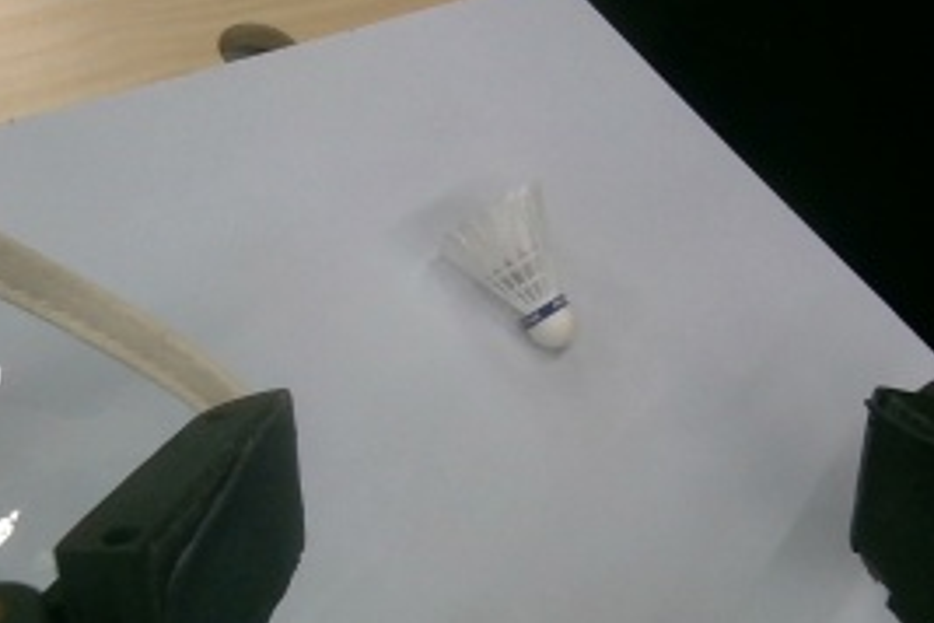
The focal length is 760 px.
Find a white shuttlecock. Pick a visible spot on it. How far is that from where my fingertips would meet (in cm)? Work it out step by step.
Where the fingertips would meet: at (569, 439), depth ≈ 11.4 cm
White shuttlecock: at (494, 243), depth ≈ 37.0 cm
Forward = object depth - fingertip depth = 37.0 - 11.4 = 25.6 cm
Right of the fingertips ≈ -1.4 cm
Down from the fingertips ≈ -7.8 cm
Distance = √(forward² + right² + down²) = √(25.6² + (-1.4)² + (-7.8)²) = 26.8 cm
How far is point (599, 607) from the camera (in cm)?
34.6
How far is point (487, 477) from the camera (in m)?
0.356
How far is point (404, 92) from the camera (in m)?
0.454
